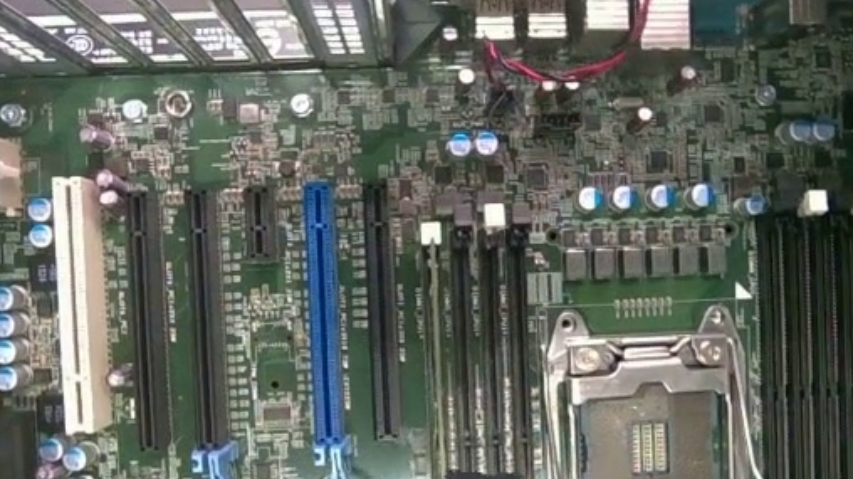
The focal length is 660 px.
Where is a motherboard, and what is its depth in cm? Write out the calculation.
Position in the image: (318, 291)
Edges: (14, 364), (760, 316)
Size in the image = sqrt((760 - 14)^2 + (364 - 316)^2) = 748 px
Physical size: about 27.2 cm
Distance = focal length * physical size / size in the image = 660 * 27.2 / 748 = 24.0 cm
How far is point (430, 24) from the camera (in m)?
0.235
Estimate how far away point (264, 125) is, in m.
0.237
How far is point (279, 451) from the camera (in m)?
0.239
